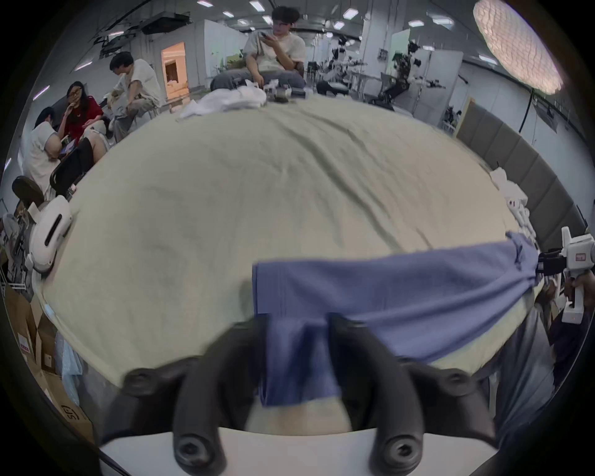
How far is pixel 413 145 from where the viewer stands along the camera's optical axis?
0.43 meters

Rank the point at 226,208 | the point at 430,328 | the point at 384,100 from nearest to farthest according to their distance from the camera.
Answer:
1. the point at 430,328
2. the point at 226,208
3. the point at 384,100

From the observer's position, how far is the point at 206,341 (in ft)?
0.38

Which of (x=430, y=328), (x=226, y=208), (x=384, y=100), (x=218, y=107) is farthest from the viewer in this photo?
(x=384, y=100)

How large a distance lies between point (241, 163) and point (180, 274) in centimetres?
19.8

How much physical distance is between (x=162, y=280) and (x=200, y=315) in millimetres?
59

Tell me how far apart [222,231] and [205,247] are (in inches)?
1.04

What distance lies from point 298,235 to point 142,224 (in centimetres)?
21.3

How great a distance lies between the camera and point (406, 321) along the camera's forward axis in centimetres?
14.3

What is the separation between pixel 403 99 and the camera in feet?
8.40

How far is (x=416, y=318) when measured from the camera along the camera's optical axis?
5.68 inches

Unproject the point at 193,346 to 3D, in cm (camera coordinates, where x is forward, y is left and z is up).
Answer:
(11.2, 8.8, -9.1)

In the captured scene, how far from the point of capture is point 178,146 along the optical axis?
0.31 meters

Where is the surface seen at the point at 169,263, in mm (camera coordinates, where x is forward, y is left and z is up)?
(152, 135, -26)

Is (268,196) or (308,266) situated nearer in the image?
(308,266)

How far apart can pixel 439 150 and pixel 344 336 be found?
0.77 m

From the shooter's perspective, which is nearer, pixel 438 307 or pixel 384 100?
pixel 438 307

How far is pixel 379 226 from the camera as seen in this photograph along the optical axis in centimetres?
21.3

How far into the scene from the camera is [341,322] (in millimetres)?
96

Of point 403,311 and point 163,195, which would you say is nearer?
point 403,311

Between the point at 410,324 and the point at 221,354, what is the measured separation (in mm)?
172

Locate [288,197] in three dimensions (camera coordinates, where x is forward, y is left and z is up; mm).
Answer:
(221, 13, 53)

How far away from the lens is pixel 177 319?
4.81 inches
